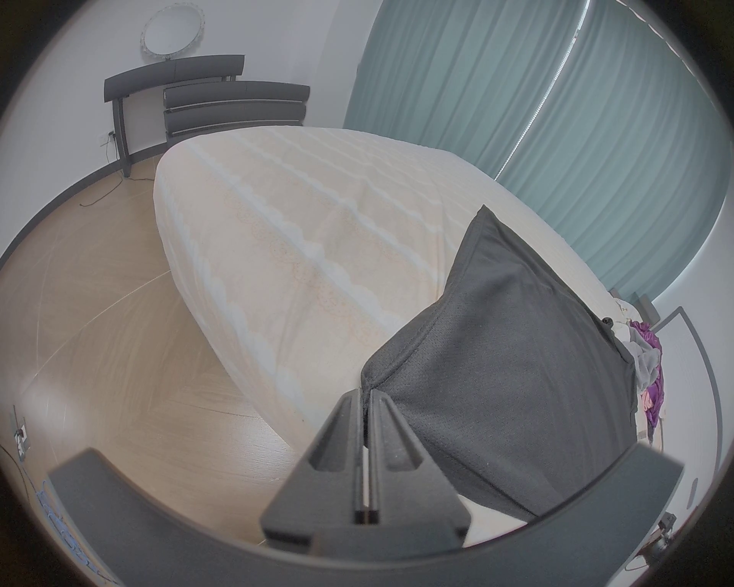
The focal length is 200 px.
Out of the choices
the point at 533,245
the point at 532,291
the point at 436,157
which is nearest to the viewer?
the point at 532,291

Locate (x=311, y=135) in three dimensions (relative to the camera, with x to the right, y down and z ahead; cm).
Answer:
(-12.0, -34.9, 35.7)

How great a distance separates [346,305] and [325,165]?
24.5 cm

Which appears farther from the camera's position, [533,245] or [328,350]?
[533,245]

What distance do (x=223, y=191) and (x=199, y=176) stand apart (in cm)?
6.1

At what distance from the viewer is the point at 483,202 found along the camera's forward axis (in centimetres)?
43.1

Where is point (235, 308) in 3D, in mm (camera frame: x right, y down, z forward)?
(-86, 10, 117)

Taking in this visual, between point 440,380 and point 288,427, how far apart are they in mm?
102

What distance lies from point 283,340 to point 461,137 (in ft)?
6.126

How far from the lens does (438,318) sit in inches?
5.63

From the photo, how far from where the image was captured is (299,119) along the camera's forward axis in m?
1.442

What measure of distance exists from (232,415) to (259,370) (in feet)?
1.421

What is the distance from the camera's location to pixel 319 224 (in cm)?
17.2

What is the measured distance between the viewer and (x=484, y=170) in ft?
4.084

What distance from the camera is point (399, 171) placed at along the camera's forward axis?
0.353 m

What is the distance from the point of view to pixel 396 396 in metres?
0.101

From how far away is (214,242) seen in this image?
0.136 metres

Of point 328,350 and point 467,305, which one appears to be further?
point 467,305

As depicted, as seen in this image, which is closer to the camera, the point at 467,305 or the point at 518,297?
the point at 467,305

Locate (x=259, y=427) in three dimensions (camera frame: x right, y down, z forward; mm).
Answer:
(-248, 312, 373)

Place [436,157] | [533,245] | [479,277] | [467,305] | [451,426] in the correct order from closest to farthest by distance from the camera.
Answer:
[451,426]
[467,305]
[479,277]
[533,245]
[436,157]

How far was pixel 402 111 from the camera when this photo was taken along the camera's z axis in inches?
54.54

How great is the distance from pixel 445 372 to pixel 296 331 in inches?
3.88
